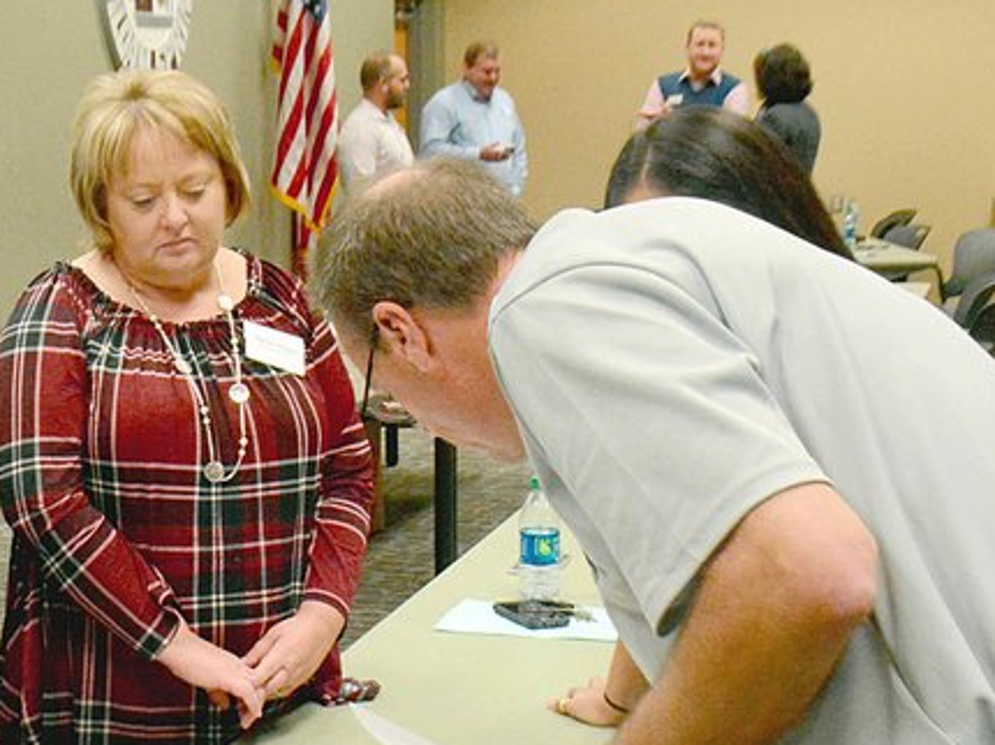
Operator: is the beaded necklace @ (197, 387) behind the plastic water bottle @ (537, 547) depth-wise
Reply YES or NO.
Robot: NO
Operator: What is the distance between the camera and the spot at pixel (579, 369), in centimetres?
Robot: I'd estimate 276.3 cm.
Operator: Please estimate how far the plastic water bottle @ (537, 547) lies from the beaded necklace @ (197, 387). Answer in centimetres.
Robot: Around 100.8 cm, point to point.
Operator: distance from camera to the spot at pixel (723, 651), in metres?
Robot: The camera is 2.695 m from the spot at pixel (723, 651).
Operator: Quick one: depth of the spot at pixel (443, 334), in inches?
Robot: That's 126.0 in.
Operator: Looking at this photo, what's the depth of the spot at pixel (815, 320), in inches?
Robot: The spot at pixel (815, 320) sits about 110.2 in away.
